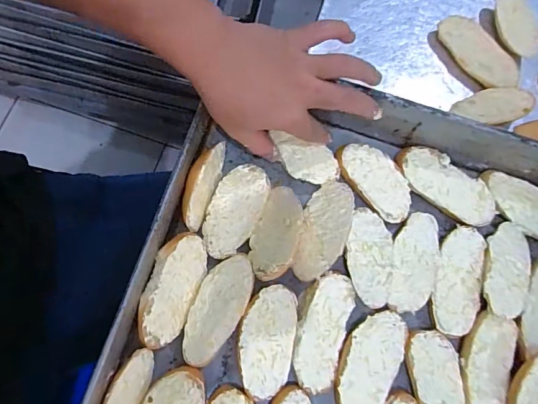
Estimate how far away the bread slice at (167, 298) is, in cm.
35.3
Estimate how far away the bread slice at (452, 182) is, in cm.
39.8
